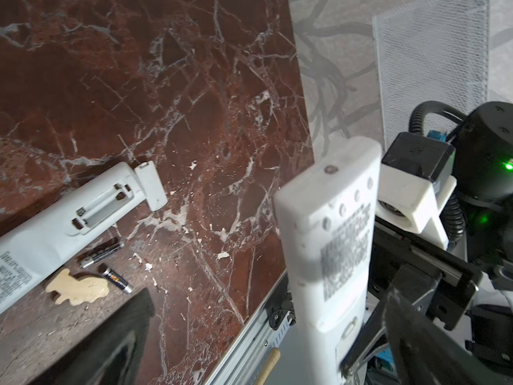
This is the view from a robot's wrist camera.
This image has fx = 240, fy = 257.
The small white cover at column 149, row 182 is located 264 mm from the end effector's fingertips.
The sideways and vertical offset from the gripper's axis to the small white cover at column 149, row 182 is 148 mm left and 64 mm down.
